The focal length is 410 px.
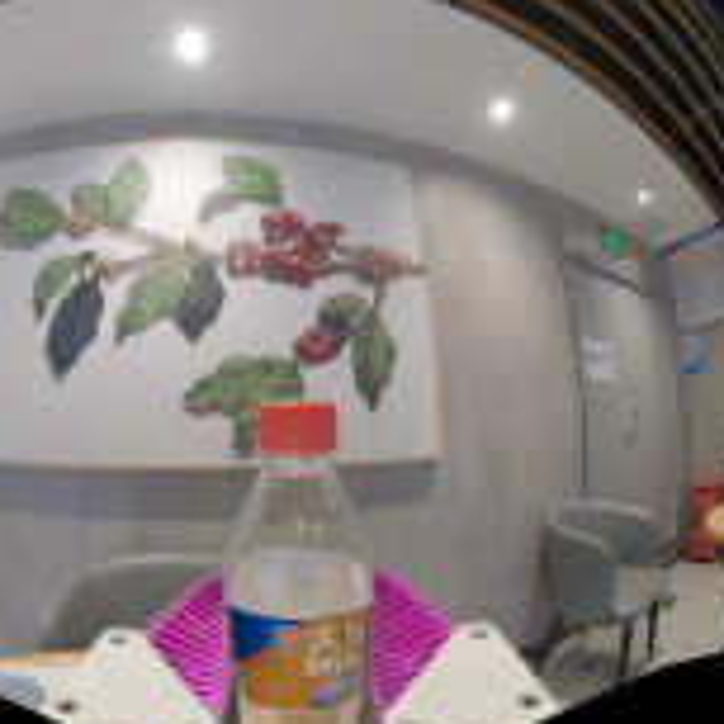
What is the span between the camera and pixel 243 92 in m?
1.393

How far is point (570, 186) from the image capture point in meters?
2.204

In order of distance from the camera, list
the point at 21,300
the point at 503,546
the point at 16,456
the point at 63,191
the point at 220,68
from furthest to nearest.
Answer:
the point at 503,546
the point at 220,68
the point at 63,191
the point at 21,300
the point at 16,456

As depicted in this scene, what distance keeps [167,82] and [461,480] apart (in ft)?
6.402

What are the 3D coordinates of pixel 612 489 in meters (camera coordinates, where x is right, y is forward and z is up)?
(1.468, 1.956, -0.660)

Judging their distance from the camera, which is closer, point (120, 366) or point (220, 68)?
point (120, 366)

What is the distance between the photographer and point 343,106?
1.580 meters

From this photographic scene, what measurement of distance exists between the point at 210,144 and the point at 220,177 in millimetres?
184

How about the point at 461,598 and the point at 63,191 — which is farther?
the point at 461,598

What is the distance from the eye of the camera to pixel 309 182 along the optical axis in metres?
1.493

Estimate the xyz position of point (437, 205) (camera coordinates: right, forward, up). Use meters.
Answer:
(0.362, 1.781, 0.714)

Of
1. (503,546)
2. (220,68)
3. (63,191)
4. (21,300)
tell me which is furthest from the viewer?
(503,546)

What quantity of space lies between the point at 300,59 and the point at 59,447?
5.346 ft

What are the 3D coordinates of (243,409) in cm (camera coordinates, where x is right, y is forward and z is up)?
(-35.6, 121.5, -14.0)

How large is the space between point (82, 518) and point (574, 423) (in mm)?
2114

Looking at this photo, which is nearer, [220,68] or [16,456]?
[16,456]

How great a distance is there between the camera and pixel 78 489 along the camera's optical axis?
3.336 ft

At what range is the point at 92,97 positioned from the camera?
44.80 inches

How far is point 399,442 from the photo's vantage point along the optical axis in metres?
1.388

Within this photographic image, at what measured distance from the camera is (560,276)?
2.036 meters

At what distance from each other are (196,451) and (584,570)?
1.411 m

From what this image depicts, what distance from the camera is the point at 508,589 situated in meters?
1.517

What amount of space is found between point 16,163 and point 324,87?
130.4 centimetres
